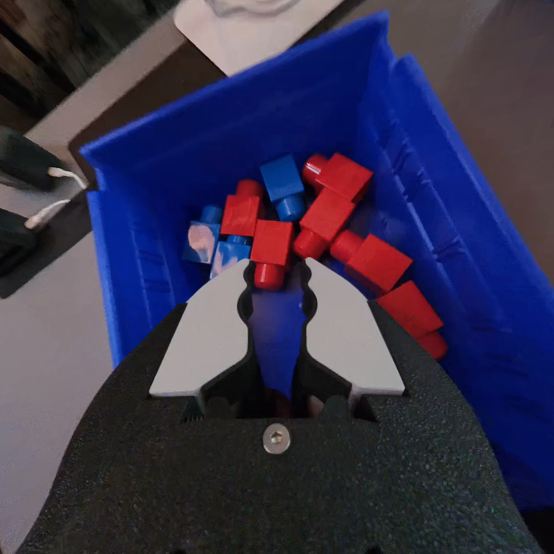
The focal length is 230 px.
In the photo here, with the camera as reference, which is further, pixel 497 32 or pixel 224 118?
pixel 497 32

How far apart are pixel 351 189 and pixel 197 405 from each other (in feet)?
0.61

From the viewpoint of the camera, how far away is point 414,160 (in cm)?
14.6

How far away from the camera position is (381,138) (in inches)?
6.67

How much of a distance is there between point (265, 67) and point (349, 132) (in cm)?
9.2

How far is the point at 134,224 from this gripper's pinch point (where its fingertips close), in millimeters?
115

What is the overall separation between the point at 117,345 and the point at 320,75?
213 millimetres

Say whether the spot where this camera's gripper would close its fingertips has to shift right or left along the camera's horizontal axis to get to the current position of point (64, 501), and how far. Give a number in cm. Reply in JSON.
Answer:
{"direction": "left", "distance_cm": 4.1}

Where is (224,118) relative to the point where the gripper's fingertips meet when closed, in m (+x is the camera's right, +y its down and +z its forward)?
(-0.038, -0.104, 0.022)

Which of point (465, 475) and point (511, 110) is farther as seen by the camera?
point (511, 110)

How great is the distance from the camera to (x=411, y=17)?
0.25 meters

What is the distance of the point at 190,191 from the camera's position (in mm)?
215

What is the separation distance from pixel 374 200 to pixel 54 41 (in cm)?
234.4

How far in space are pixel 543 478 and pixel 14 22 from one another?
2.84 meters

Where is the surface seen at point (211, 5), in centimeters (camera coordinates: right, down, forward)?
(-7.8, -32.7, 28.0)

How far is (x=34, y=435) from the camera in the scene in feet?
0.79

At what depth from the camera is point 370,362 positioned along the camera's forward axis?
7.0 cm

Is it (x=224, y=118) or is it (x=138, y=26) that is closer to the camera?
(x=224, y=118)

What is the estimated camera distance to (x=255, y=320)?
22.0 cm

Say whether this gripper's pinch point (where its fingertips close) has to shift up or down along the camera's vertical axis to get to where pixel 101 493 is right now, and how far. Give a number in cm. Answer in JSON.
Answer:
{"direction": "down", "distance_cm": 4.9}

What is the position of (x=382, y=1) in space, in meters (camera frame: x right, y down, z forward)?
(0.117, -0.305, 0.257)

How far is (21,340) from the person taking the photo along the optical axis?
26.3cm

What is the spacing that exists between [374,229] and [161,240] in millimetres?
190

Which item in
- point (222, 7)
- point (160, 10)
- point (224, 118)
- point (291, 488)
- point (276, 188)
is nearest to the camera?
point (291, 488)

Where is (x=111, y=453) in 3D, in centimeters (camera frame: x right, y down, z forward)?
(-3.6, 3.9, 5.1)

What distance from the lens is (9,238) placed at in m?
0.25

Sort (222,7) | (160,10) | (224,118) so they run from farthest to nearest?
(160,10), (222,7), (224,118)
